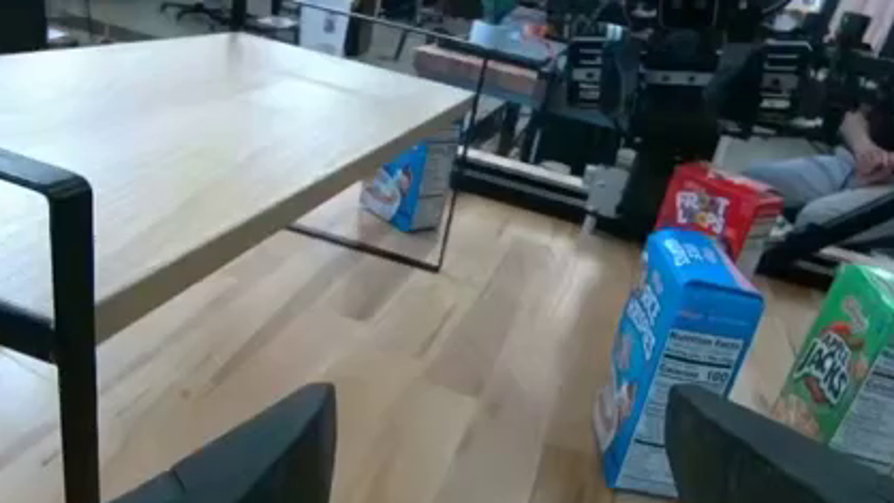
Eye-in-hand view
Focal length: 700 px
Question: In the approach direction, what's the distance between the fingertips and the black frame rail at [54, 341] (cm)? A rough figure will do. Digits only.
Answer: 4

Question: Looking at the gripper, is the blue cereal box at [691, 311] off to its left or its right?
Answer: right

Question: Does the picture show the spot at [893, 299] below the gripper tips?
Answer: no

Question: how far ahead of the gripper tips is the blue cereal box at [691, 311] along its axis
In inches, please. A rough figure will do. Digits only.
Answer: 8

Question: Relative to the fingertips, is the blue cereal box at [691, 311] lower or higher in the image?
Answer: higher

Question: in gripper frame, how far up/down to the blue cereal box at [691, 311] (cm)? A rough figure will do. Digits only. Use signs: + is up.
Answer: -6

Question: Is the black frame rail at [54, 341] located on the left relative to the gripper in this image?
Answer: yes

